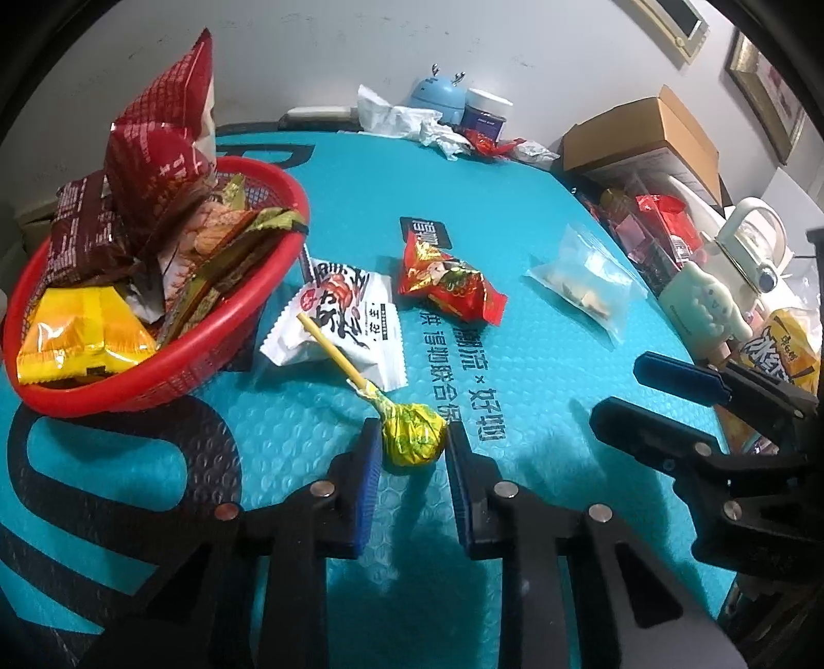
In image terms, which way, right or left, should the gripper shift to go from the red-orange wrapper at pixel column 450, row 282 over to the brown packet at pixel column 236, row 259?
left
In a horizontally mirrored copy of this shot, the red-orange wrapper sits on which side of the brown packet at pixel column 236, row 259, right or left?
left
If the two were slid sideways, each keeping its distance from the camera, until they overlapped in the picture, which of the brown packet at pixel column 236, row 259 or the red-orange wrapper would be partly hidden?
the red-orange wrapper
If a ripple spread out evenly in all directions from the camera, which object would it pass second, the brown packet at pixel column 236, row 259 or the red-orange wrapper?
the red-orange wrapper
